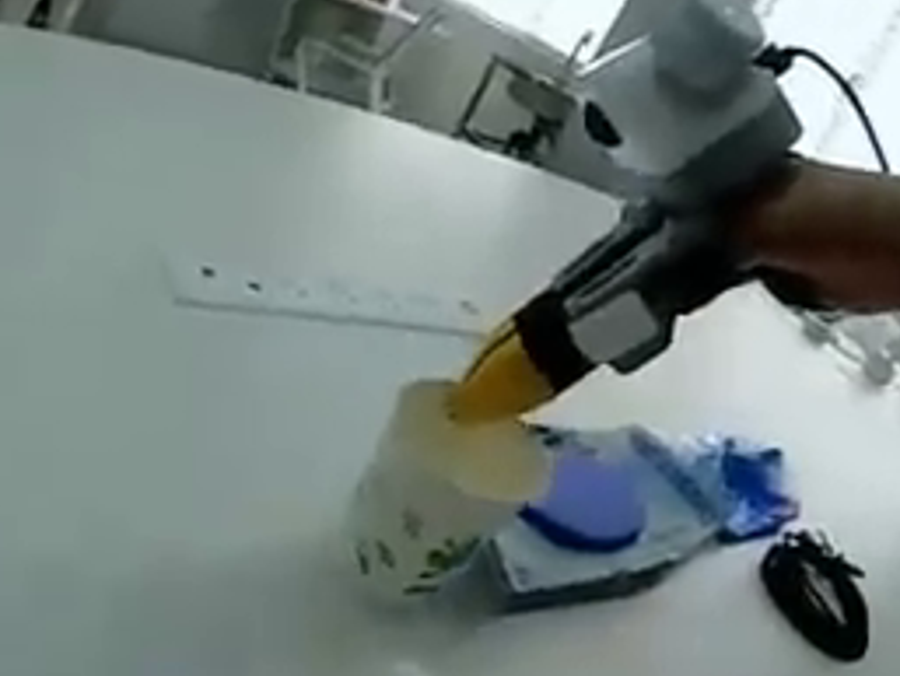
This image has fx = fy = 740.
<question>If the picture were flipped upside down, would the white power strip be above the paper cup?
1. yes
2. no</question>
<answer>2.</answer>
<question>Which half, top or bottom, does the white power strip occupy after the frame is given a three-quarter turn clockwise?
1. bottom
2. top</question>
<answer>1.</answer>
<question>Would moving the white power strip a bit to the right, as the camera sees it, bring it sideways closer to the paper cup?
1. yes
2. no</question>
<answer>1.</answer>
<question>A gripper starting at the camera moves straight at a fixed speed. Which of the paper cup or the white power strip takes more time to reach?
1. the paper cup
2. the white power strip</question>
<answer>2.</answer>
